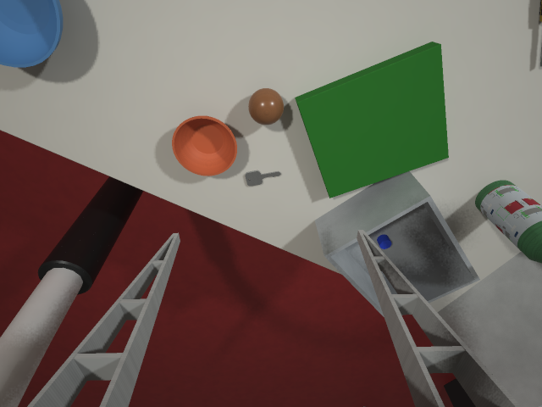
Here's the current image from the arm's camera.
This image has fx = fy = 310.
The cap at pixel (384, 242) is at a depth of 54 centimetres.
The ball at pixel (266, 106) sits 38 centimetres from the camera.
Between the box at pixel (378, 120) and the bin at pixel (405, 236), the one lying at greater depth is the bin.
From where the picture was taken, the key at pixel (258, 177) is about 48 centimetres away.
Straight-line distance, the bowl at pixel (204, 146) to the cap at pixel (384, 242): 34 centimetres.
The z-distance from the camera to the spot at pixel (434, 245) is 58 centimetres.
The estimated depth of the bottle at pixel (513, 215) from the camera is 45 centimetres.
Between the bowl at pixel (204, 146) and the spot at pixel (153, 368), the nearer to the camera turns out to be the bowl at pixel (204, 146).
